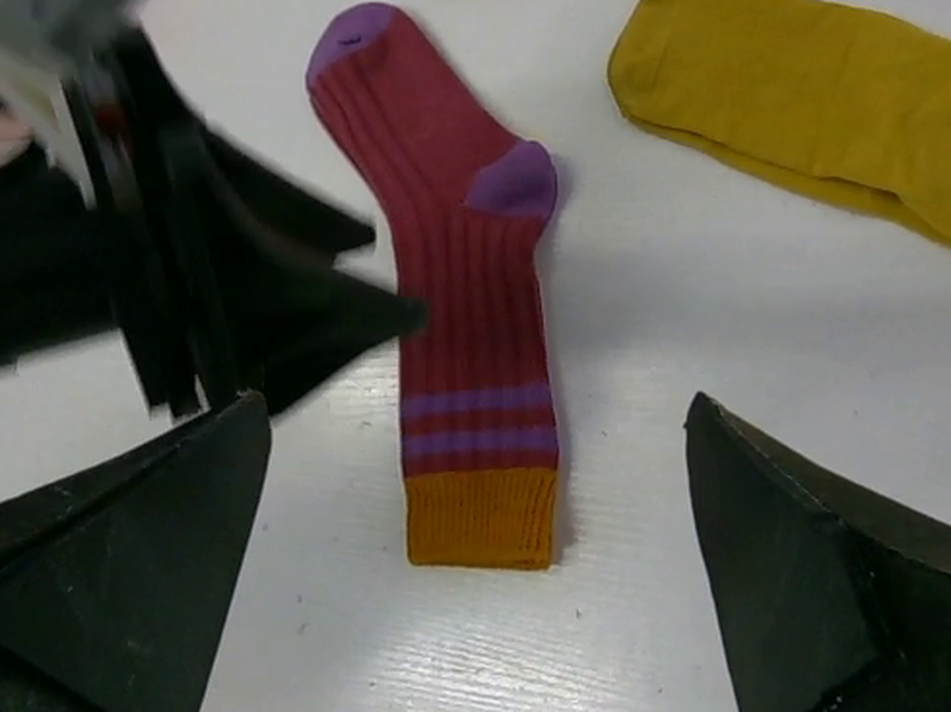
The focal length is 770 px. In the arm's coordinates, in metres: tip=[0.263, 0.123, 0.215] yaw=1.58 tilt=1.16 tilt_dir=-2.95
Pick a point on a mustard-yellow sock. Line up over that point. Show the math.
Mustard-yellow sock: pixel (856, 115)
Going straight down, the gripper lands at: (678, 473)
Error right in the picture: about 0.086 m
Error up in the picture: about 0.149 m
Picture right, in the arm's axes = (cos(yaw), sin(yaw)) = (cos(1.58), sin(1.58)) = (-0.009, 1.000)
Picture up, in the arm's axes = (-sin(yaw), cos(yaw)) = (-1.000, -0.009)
Move = error right * picture right + error up * picture up = 0.086 * (-0.009, 1.000) + 0.149 * (-1.000, -0.009) = (-0.150, 0.085) m
Target = tip + move = (0.263, 0.123) + (-0.150, 0.085) = (0.113, 0.208) m
Length of the move = sqrt((-0.150)^2 + 0.085^2) = 0.172 m
Already lined up (within 0.02 m)? 0.172 >= 0.02, so no
